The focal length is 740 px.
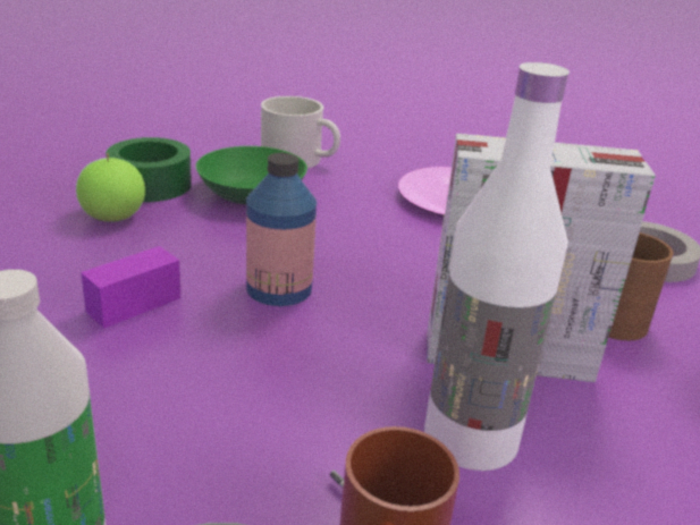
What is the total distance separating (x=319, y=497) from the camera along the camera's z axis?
0.542 m

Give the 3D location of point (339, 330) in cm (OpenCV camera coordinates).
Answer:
(-1.0, 6.6, 72.7)

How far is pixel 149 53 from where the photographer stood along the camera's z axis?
157.1 centimetres

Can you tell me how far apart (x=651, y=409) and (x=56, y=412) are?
1.627 ft

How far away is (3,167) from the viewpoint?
1.008m

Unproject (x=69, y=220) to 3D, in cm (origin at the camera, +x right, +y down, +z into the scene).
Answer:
(-33.8, -5.1, 88.6)

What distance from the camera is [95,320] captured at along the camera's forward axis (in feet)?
2.328

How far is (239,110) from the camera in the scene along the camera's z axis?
1.285 metres

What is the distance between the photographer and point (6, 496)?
421 millimetres

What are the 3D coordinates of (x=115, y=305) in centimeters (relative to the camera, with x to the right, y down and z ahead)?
(-22.3, 4.1, 69.9)

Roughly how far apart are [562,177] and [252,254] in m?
0.309

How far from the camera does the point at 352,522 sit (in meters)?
0.454

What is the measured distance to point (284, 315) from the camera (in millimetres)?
742

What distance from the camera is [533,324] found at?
517mm
